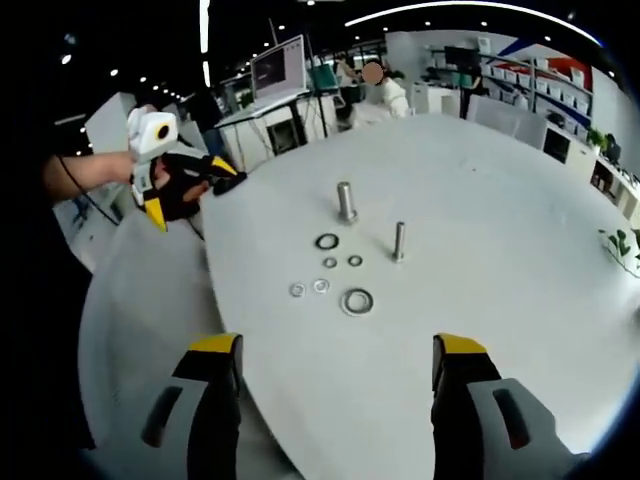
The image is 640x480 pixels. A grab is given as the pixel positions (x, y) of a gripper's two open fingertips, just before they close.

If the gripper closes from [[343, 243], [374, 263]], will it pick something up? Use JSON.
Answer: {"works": false, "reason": "misses"}

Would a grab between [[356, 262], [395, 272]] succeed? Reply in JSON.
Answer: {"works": false, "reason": "misses"}

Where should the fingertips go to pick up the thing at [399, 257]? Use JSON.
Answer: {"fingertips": [[378, 238], [420, 248]]}

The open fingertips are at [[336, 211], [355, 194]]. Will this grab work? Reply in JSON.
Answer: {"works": true}

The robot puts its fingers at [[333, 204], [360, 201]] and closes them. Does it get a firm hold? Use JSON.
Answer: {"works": true}

